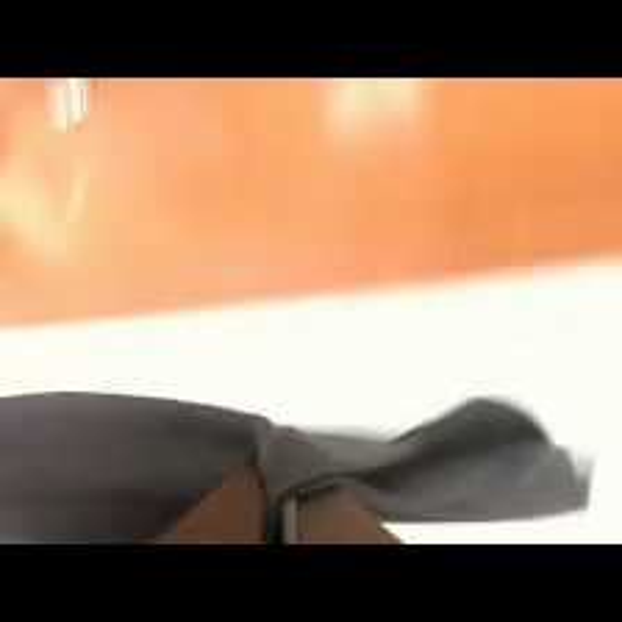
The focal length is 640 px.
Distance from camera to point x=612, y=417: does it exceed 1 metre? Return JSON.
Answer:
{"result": false}
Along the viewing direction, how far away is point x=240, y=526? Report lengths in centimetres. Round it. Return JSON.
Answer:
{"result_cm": 14}
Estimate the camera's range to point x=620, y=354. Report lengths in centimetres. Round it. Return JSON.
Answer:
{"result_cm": 53}
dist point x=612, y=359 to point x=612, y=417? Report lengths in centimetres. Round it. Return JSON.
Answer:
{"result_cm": 5}
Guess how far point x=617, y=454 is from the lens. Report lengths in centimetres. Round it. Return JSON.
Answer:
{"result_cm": 51}
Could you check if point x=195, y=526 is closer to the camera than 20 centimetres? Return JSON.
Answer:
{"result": true}
